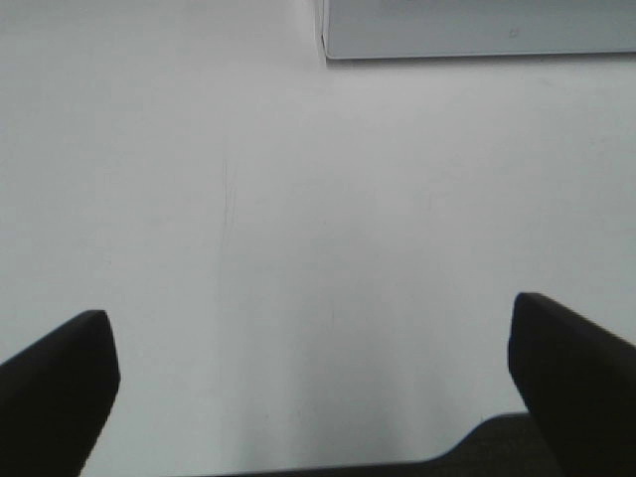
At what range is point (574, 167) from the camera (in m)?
0.439

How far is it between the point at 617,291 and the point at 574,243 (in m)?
0.047

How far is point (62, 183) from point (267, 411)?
0.838 ft

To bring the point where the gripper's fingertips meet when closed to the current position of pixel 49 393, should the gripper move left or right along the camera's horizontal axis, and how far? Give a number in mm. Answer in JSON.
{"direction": "left", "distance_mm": 50}

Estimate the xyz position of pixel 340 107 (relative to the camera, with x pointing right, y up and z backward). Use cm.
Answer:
(2.3, 10.3, -46.6)

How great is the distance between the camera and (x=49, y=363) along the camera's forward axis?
9.3cm

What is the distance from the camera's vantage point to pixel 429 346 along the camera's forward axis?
0.359m

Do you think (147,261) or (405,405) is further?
(147,261)

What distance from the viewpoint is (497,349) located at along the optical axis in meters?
0.359

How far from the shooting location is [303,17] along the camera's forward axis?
1.718ft

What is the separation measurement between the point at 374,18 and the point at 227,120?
16.0 centimetres

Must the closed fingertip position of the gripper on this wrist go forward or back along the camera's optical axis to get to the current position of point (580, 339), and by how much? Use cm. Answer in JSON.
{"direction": "back", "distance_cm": 2.6}

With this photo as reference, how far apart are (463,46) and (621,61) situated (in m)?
0.171

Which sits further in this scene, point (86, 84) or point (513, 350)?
point (86, 84)

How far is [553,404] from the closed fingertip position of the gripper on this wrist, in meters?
0.053

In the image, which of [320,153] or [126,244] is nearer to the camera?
[126,244]

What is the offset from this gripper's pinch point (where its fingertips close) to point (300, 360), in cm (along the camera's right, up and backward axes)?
(-1.1, -7.1, -23.0)

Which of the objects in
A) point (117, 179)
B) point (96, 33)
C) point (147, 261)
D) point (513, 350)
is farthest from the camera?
point (96, 33)

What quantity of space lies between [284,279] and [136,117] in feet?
0.691

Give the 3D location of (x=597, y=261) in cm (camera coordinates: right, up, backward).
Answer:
(22.5, -3.6, -39.5)

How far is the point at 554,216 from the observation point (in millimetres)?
414

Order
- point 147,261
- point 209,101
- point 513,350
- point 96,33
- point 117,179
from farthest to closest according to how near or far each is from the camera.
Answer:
1. point 96,33
2. point 209,101
3. point 117,179
4. point 147,261
5. point 513,350

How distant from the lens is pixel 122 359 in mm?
348

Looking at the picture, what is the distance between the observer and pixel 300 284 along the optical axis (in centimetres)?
37.9

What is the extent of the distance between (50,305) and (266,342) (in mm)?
163

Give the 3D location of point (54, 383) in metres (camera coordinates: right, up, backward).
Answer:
(-0.050, -0.032, -0.095)

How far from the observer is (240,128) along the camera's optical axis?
1.477 feet
